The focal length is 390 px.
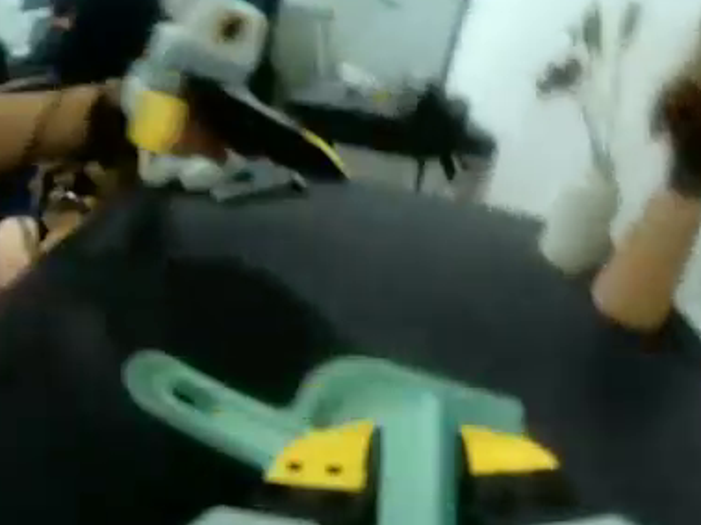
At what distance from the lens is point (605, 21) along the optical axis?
28.9cm

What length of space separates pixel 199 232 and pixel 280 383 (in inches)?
7.55

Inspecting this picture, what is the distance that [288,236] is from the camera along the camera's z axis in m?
0.369

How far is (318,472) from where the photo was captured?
0.086 m

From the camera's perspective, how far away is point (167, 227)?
0.347 meters

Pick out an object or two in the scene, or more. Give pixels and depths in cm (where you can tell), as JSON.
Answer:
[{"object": "vases", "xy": [625, 249], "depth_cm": 30.2}, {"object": "dustpan", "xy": [347, 414]}]

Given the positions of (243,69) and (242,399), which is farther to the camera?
(243,69)

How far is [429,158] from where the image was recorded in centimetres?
113.0

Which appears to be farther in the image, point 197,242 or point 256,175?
point 256,175

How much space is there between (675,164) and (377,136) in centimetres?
94.0

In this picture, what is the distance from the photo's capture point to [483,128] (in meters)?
1.203

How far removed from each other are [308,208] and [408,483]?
1.075 feet

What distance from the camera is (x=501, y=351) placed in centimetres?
26.4

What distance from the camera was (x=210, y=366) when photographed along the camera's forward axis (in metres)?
0.218

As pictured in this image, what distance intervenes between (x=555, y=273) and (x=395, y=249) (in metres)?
0.179

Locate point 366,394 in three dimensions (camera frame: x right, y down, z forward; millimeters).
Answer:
(7, 67, 192)

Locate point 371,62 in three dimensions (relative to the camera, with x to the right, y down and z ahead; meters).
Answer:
(0.090, -1.157, 2.049)

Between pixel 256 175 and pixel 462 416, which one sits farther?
pixel 256 175
